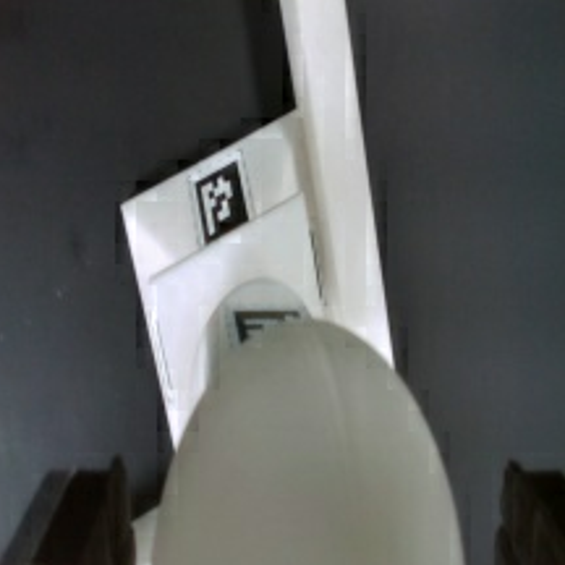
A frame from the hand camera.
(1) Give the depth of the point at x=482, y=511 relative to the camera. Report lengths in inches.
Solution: 9.8 inches
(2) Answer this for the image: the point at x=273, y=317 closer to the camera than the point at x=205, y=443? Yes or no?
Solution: No
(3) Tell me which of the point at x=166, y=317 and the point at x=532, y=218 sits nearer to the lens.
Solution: The point at x=166, y=317
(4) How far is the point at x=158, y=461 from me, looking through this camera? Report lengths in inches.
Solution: 8.4 inches
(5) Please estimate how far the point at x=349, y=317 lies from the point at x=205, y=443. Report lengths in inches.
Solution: 4.9 inches
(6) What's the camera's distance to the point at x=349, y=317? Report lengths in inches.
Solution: 7.5 inches
